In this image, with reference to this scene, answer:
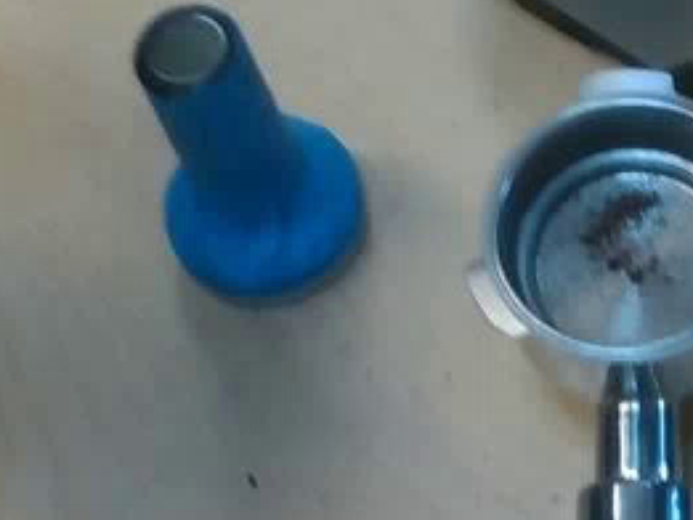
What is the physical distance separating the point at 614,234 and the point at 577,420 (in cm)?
5.3

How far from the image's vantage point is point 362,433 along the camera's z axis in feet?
1.27

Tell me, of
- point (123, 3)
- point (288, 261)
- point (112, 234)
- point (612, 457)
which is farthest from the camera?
point (123, 3)

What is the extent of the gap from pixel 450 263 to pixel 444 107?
0.156 feet

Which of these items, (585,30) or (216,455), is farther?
(585,30)

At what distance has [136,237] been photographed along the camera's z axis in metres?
0.43

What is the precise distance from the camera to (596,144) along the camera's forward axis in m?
0.35

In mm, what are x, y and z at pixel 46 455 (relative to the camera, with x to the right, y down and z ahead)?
(-73, 48, 403)

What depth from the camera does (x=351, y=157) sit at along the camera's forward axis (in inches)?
16.56

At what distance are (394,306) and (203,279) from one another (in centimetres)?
4.8

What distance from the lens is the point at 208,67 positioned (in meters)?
0.36

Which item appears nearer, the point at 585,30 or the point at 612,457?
the point at 612,457

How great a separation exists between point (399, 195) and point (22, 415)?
11.0cm

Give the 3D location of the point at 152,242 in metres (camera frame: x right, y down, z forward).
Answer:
(-0.050, -0.004, 0.429)

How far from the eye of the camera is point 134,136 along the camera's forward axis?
0.45 metres

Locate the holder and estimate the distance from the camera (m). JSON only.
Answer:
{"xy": [633, 250], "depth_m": 0.345}

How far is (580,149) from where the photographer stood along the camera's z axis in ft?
1.13

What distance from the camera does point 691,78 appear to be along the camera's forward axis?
1.369 feet

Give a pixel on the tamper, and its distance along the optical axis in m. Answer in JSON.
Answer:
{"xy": [240, 171], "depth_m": 0.385}
